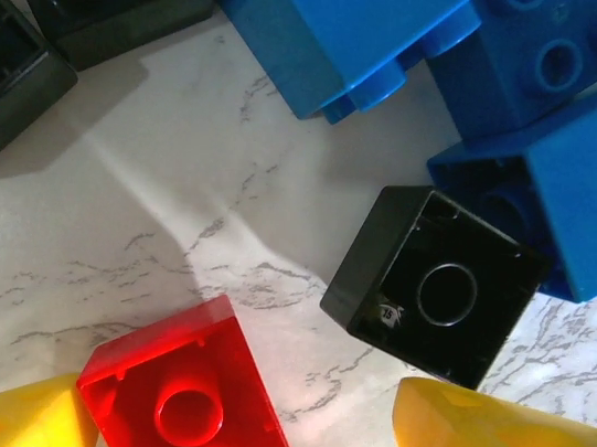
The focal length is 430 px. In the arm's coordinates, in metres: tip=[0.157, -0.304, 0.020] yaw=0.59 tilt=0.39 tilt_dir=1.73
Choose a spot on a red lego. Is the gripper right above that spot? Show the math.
Red lego: pixel (173, 392)
Spot straight below the gripper: (246, 397)
Offset right in the picture ≈ -0.015 m
Offset up in the picture ≈ 0.006 m
Picture right, in the arm's axes = (cos(yaw), sin(yaw)) = (cos(0.59), sin(0.59)) = (0.831, 0.556)
Picture up, in the arm's axes = (-sin(yaw), cos(yaw)) = (-0.556, 0.831)
Move = offset right × picture right + offset up × picture up = -0.015 × (0.831, 0.556) + 0.006 × (-0.556, 0.831) = (-0.016, -0.003) m
Goal = tip + move = (0.157, -0.304) + (-0.016, -0.003) = (0.141, -0.307) m
Length of the move = √((-0.016)² + (-0.003)²) = 0.016 m
Lined up (within 0.02 m)? 0.016 < 0.02, so yes
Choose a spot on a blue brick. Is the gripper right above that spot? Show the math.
Blue brick: pixel (336, 55)
Spot straight below the gripper: (246, 397)
Offset right in the picture ≈ 0.010 m
Offset up in the picture ≈ 0.065 m
Picture right, in the arm's axes = (cos(yaw), sin(yaw)) = (cos(0.59), sin(0.59)) = (0.831, 0.556)
Picture up, in the arm's axes = (-sin(yaw), cos(yaw)) = (-0.556, 0.831)
Move = offset right × picture right + offset up × picture up = 0.010 × (0.831, 0.556) + 0.065 × (-0.556, 0.831) = (-0.028, 0.060) m
Goal = tip + move = (0.157, -0.304) + (-0.028, 0.060) = (0.129, -0.244) m
Length of the move = √((-0.028)² + 0.060²) = 0.066 m
Lined up (within 0.02 m)? 0.066 ≥ 0.02, so no
